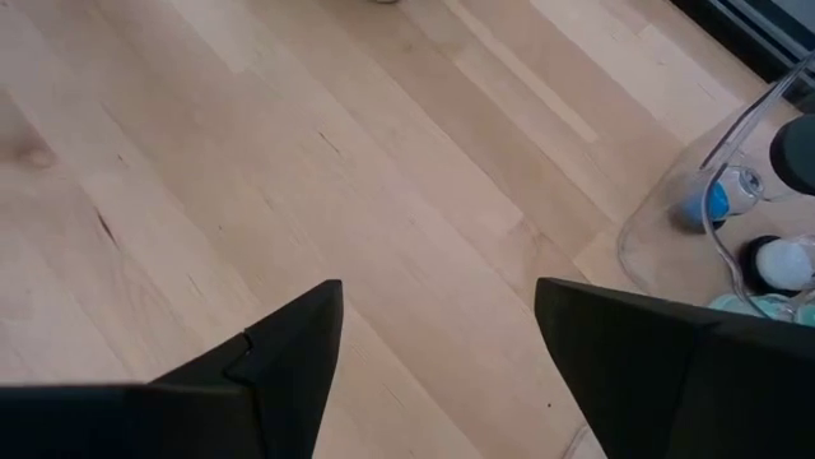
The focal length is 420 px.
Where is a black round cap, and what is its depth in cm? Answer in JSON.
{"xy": [793, 142], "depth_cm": 22.2}
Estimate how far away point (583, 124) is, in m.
0.33
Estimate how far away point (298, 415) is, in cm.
7.5
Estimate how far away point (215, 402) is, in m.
0.05
